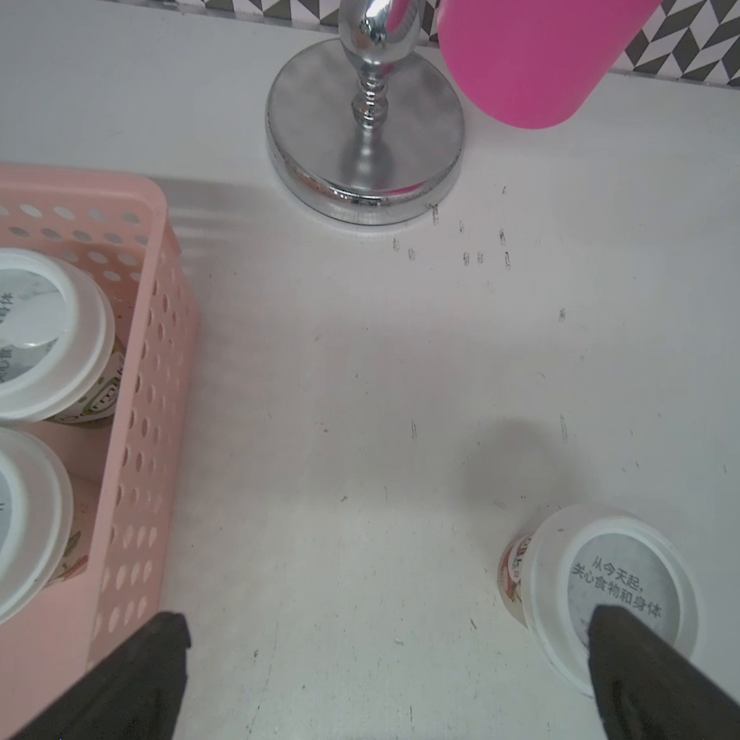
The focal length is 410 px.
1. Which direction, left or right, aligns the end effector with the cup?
right
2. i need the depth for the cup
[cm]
18.0
